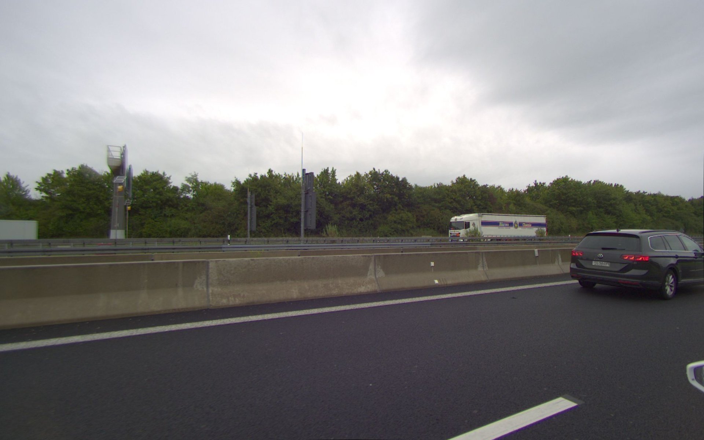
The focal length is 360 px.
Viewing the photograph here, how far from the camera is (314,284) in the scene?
728 centimetres

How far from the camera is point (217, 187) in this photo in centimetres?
6129

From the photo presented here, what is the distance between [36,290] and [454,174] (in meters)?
76.0

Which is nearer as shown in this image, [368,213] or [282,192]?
[282,192]

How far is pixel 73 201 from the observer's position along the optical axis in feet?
170

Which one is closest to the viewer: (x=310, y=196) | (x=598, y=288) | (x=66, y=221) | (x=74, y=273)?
(x=74, y=273)

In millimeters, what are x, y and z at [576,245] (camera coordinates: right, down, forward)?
(4762, 464, 7729)

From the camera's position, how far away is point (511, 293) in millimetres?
7789

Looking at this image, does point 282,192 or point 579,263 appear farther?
point 282,192

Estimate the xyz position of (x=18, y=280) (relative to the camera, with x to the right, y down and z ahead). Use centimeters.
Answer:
(-471, 78, 506)

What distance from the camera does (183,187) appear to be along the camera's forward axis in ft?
186

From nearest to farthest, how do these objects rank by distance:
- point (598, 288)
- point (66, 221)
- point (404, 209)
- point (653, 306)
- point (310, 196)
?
1. point (653, 306)
2. point (598, 288)
3. point (310, 196)
4. point (66, 221)
5. point (404, 209)

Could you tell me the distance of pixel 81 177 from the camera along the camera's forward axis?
53778 millimetres

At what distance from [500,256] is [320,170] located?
56.0 m

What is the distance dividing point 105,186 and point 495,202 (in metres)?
70.3

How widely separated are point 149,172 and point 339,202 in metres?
30.1

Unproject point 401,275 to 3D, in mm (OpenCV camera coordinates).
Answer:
(1085, 1172, 8403)

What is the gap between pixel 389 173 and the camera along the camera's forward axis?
64732mm

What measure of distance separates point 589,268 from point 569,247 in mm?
585

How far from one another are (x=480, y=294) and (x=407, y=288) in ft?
5.31

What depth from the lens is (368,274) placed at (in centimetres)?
804

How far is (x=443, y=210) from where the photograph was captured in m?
70.6
